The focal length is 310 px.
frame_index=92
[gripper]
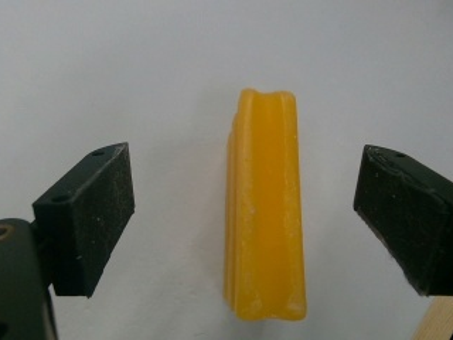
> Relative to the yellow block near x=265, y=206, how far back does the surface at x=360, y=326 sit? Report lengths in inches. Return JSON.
{"value_in": 1.9}
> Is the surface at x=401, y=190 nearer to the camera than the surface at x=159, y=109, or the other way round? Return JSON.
{"value": "surface at x=401, y=190"}
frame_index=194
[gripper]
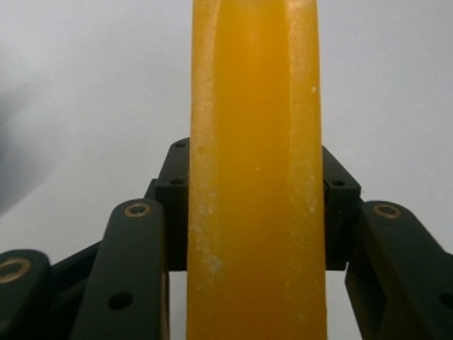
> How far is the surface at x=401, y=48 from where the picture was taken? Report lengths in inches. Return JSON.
{"value_in": 9.6}
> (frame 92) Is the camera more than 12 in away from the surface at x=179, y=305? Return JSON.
{"value": false}
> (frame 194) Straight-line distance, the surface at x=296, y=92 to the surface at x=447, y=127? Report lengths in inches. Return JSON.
{"value_in": 8.5}
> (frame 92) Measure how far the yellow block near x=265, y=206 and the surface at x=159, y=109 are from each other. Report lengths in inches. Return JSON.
{"value_in": 4.7}
